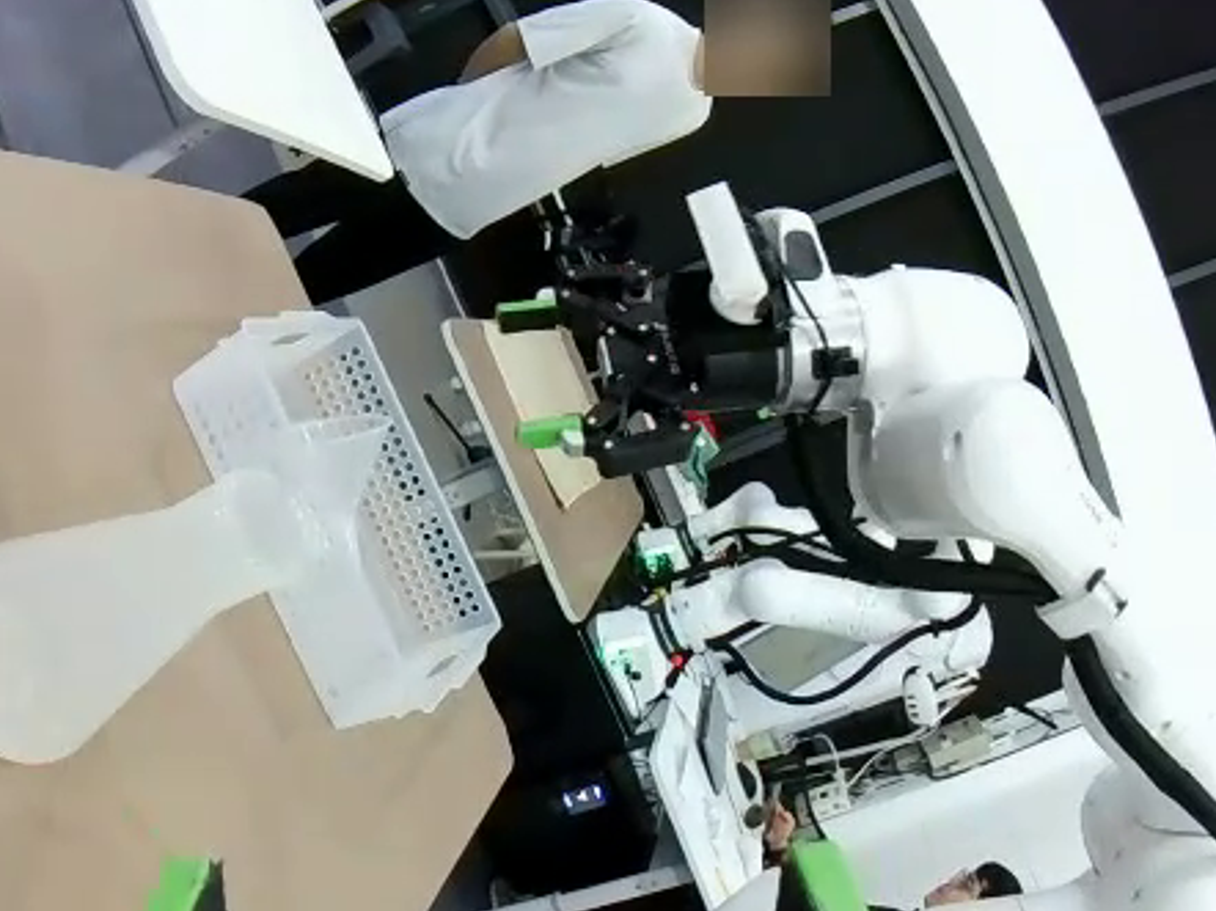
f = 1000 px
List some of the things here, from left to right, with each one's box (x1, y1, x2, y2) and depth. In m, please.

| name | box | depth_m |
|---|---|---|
| white plastic basket | [173, 311, 501, 727] | 0.826 |
| white desk | [649, 658, 762, 911] | 2.069 |

